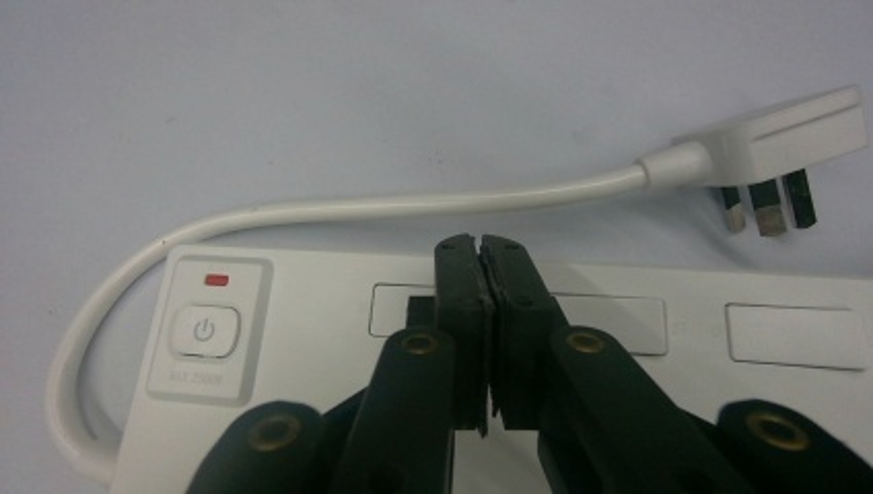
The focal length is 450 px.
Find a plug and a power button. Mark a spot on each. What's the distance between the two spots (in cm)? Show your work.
Plug: pixel (795, 134), depth: about 10.9 cm
Power button: pixel (206, 324), depth: about 11.9 cm
Gap across the image: about 15.8 cm
Depth gap = 11.9 - 10.9 = 1.0 cm
Distance = sqrt(gap across the image^2 + depth gap^2) = sqrt(15.8^2 + 1.0^2) = 15.8 cm
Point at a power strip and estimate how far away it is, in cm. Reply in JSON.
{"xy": [274, 324], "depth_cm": 11.9}
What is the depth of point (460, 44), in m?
0.170
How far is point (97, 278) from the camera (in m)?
0.156
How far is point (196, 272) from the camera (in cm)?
12.5
